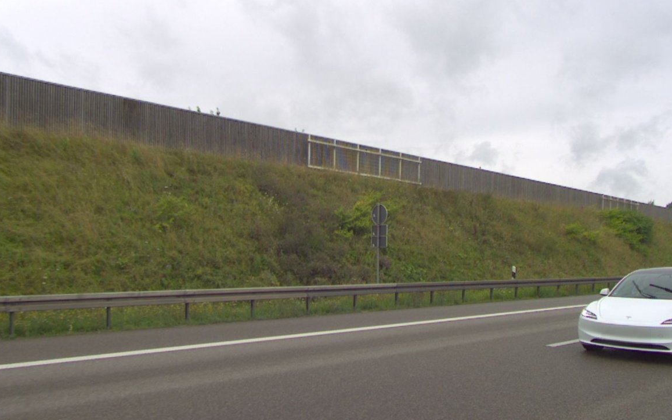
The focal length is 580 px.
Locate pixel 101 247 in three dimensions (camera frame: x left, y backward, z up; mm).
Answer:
(7258, -17274, -1107)

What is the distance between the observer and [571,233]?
147 ft

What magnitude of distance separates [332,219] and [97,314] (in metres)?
14.3

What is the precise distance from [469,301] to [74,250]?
13.4 meters

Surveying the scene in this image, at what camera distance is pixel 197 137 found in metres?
28.3

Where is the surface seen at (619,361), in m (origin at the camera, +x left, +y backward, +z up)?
(-4.19, -8.76, -2.18)

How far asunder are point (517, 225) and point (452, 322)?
27703mm

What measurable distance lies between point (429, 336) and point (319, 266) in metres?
11.0

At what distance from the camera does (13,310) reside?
35.7 ft

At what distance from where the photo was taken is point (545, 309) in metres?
18.1

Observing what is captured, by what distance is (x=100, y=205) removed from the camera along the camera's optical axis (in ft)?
63.3

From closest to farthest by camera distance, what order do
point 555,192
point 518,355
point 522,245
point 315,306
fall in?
point 518,355
point 315,306
point 522,245
point 555,192

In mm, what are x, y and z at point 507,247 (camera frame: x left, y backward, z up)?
(-9853, -34089, -2160)

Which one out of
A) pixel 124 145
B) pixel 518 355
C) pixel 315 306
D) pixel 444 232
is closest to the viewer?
pixel 518 355

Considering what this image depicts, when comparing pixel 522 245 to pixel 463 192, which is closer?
pixel 522 245

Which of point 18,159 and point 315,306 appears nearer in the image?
point 315,306

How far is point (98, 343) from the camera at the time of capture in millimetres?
9594

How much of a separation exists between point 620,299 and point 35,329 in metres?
11.2

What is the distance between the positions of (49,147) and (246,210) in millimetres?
7838

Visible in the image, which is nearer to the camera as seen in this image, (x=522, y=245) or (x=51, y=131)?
(x=51, y=131)

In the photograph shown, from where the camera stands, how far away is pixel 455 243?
31.5 m

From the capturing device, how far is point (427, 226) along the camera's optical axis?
3132cm

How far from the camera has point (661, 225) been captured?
6318 centimetres
